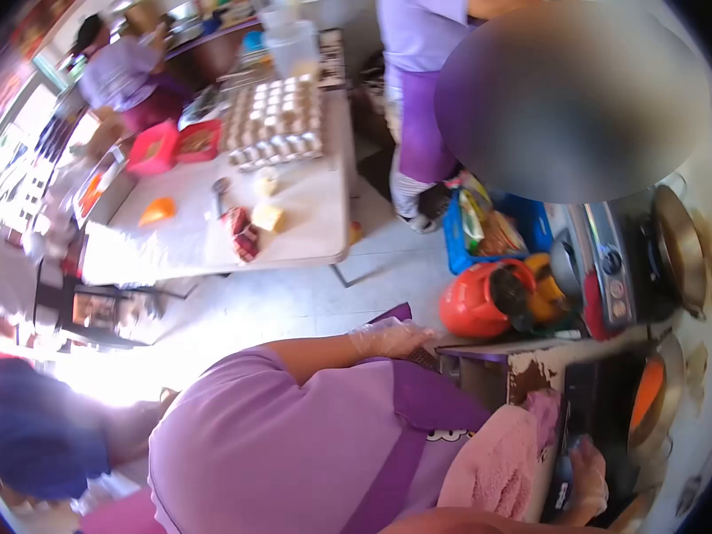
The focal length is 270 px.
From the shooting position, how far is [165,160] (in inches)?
31.64

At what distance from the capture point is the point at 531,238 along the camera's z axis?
1.143 meters

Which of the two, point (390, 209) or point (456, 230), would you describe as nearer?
point (456, 230)

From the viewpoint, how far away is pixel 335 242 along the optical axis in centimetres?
71.3

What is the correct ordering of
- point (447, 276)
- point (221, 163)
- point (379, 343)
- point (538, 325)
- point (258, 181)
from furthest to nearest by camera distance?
point (447, 276) → point (538, 325) → point (221, 163) → point (258, 181) → point (379, 343)

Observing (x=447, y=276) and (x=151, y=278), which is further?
(x=447, y=276)

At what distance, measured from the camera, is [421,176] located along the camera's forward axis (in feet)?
3.301

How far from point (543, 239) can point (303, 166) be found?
114.6 cm

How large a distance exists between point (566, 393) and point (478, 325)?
50.1cm

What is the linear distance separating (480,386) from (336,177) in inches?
31.85

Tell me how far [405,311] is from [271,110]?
67.5 cm

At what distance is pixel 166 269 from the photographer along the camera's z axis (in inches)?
28.32

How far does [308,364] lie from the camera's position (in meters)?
0.407

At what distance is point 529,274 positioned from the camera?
79.0 centimetres

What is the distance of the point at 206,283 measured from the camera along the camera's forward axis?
1.489m

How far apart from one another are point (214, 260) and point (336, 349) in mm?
471

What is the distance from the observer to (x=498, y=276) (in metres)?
0.807

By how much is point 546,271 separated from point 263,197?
103.0 cm

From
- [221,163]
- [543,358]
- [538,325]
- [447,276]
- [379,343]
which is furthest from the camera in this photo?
[447,276]

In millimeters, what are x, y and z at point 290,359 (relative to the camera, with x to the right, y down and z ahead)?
(-103, 146, 404)

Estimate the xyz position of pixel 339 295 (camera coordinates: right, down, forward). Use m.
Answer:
(-0.083, 0.142, 1.344)

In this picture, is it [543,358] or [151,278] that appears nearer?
[543,358]

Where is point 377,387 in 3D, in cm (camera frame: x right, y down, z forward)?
(2.0, 11.1, 23.6)
